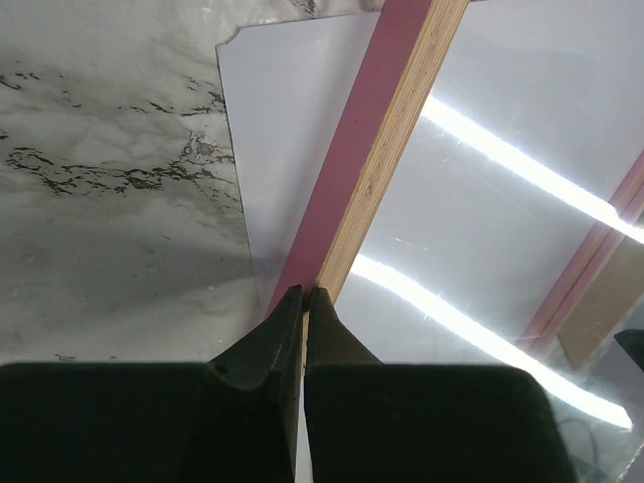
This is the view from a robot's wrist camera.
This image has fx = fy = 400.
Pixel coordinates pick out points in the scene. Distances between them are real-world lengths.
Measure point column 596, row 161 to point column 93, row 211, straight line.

Approximately 29.6 cm

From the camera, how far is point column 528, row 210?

Approximately 25.0 cm

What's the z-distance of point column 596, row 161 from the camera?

Approximately 26.4 cm

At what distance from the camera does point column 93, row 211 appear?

Approximately 11.0 cm

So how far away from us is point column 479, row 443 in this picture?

Approximately 2.9 cm

